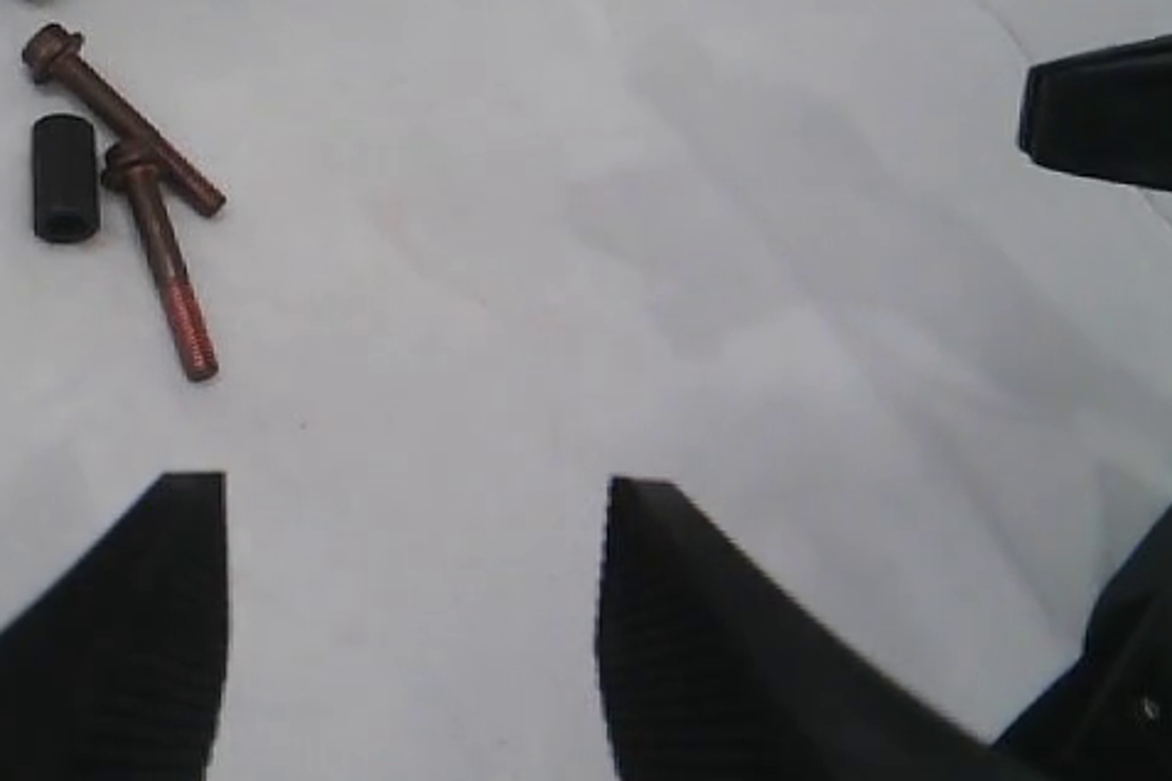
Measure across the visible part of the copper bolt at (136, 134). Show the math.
Physical size ≈ 7.3 cm
Opposite edges: (36, 34), (215, 213)
Size in pixels = √((215 - 36)² + (213 - 34)²) = 253 px
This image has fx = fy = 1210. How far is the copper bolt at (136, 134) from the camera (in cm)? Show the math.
Distance from the camera = focal length · physical size / size in pixels = 1210 · 7.3 / 253 = 34.9 cm
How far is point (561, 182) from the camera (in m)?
0.462
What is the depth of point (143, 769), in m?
0.088
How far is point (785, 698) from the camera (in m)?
0.078
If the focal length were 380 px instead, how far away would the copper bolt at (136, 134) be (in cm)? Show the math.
Distance from the camera = focal length · physical size / size in pixels = 380 · 7.3 / 253 = 11.0 cm
